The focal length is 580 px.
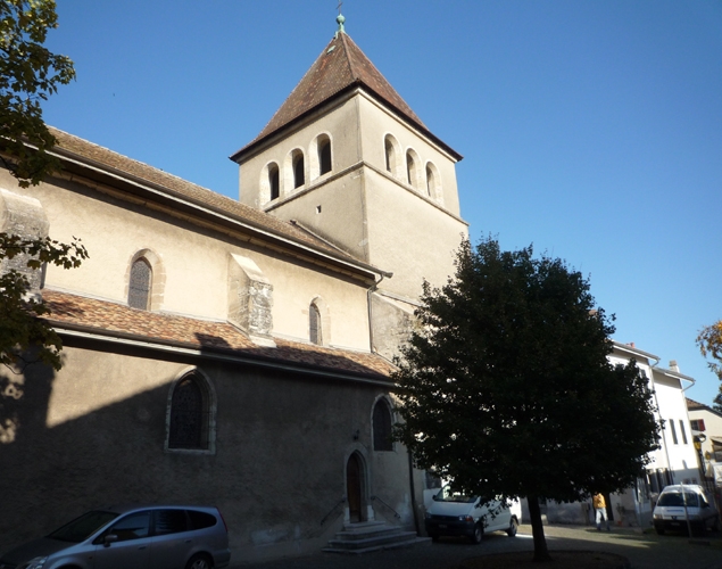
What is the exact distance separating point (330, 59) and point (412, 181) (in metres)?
7.60

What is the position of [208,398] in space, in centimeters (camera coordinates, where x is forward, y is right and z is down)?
(1188, -313, 235)

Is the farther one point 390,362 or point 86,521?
point 390,362

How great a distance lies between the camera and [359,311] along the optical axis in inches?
749

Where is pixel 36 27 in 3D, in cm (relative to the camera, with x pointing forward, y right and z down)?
(780, -438, -346)

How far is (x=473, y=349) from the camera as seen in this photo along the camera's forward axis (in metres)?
11.5

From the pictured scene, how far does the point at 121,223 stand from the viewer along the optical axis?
13.2m

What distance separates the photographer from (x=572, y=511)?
21703 millimetres

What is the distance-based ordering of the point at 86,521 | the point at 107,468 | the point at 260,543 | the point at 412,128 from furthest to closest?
1. the point at 412,128
2. the point at 260,543
3. the point at 107,468
4. the point at 86,521

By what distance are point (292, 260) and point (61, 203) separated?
659 centimetres

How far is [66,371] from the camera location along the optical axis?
9.95 metres

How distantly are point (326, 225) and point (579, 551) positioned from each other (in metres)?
13.7

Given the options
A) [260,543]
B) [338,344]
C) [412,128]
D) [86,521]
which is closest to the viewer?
[86,521]

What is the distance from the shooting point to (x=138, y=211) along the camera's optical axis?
13.6m

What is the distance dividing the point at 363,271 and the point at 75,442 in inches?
428

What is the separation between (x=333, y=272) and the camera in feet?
60.2

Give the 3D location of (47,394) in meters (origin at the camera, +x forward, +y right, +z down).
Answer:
(9.58, -5.20, 1.82)

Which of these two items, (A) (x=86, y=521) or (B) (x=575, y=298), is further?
(B) (x=575, y=298)

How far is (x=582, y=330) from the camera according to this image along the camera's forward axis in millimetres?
11617

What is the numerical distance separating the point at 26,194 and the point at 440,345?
9.13 metres

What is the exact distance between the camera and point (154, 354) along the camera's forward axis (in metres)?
11.1

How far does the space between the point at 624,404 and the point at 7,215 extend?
12.0m

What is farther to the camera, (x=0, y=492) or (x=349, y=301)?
(x=349, y=301)
